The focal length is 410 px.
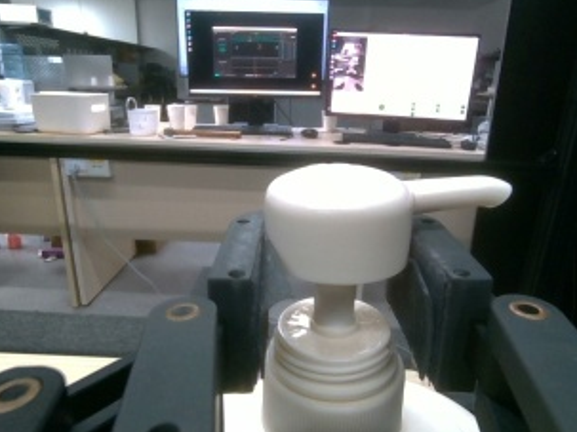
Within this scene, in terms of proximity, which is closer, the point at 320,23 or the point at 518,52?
the point at 518,52

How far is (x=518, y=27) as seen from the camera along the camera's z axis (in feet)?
3.374

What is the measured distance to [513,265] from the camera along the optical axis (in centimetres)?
125.4

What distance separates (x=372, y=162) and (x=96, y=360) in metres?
0.885

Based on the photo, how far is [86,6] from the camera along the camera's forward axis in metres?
4.514

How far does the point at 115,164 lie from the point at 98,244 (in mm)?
408

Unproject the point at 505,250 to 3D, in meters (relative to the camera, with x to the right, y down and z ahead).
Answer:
(0.660, 0.105, 1.243)

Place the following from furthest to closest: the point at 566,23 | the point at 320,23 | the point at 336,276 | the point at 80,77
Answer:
the point at 80,77 > the point at 320,23 > the point at 566,23 > the point at 336,276

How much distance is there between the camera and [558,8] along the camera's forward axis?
99.4 cm

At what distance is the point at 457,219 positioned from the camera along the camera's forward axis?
1513 millimetres

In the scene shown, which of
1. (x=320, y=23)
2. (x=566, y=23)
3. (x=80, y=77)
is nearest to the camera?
(x=566, y=23)

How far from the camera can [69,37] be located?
4628 millimetres

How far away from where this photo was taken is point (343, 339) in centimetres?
9.1

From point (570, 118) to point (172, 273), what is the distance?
177.0cm

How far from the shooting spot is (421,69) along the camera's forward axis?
172.2 centimetres

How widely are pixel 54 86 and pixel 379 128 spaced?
431.0cm

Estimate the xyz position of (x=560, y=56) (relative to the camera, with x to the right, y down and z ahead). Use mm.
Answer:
(691, -406, 1032)

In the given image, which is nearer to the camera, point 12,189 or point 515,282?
point 515,282

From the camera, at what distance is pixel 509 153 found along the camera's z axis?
1137 millimetres

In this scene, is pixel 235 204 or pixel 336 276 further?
pixel 235 204

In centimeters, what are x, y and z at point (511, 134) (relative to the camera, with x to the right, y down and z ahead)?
(61.1, -22.4, 112.0)

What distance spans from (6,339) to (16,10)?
4.461 metres

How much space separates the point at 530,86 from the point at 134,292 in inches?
67.99
